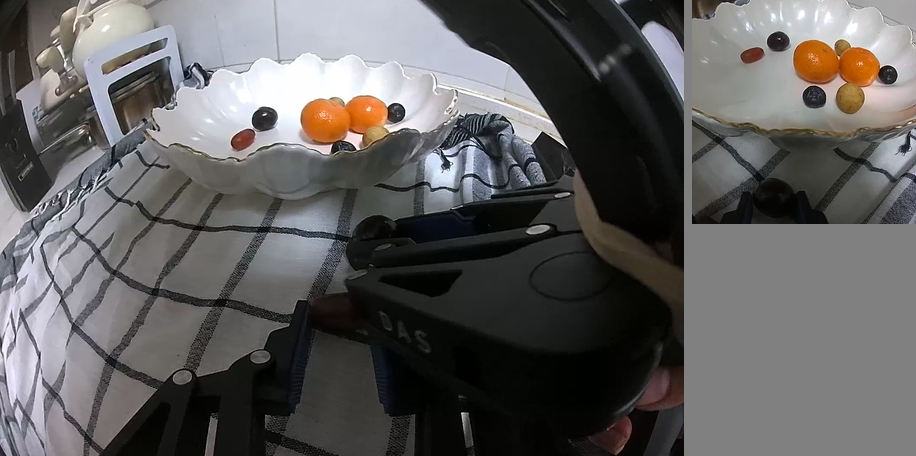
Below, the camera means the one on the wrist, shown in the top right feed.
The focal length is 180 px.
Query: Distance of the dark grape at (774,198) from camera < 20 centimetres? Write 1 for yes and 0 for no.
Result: 1
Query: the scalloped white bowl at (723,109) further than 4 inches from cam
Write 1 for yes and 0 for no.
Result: 1
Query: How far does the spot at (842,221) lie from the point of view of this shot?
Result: 11.1 centimetres
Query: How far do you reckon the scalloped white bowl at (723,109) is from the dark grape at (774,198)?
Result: 9.3 centimetres
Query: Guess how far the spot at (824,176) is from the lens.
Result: 13.3 centimetres
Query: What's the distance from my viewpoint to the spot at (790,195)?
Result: 10.4 centimetres
